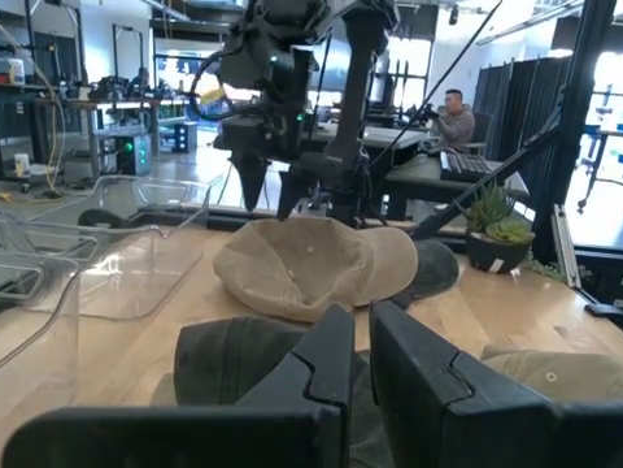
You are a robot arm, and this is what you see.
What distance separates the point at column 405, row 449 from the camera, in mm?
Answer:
Depth: 76 millimetres.
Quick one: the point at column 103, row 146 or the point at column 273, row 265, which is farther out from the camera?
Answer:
My answer is the point at column 103, row 146.
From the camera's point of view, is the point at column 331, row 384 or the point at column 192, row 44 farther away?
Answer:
That's the point at column 192, row 44.
